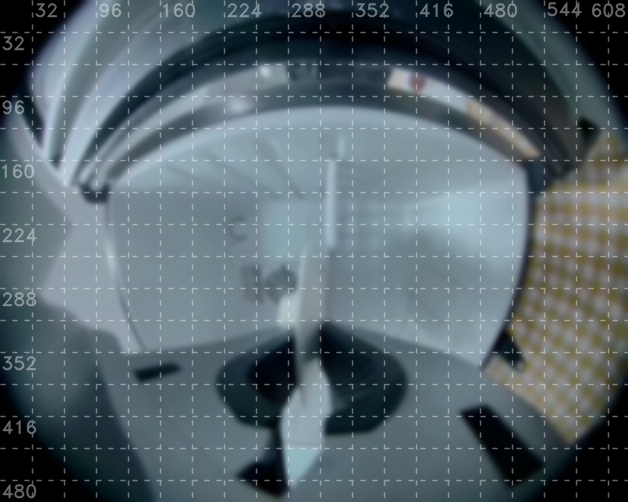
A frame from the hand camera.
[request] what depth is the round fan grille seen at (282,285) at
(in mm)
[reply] Approximately 289 mm
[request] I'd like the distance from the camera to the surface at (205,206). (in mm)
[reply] Approximately 219 mm
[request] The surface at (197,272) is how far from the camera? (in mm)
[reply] Approximately 219 mm
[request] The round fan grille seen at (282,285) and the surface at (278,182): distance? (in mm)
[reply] Approximately 199 mm
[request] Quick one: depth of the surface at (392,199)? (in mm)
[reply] Approximately 232 mm
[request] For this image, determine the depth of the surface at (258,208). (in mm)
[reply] Approximately 269 mm
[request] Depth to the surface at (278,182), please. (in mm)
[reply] Approximately 156 mm
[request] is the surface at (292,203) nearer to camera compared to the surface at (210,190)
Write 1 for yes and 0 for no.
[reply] 0
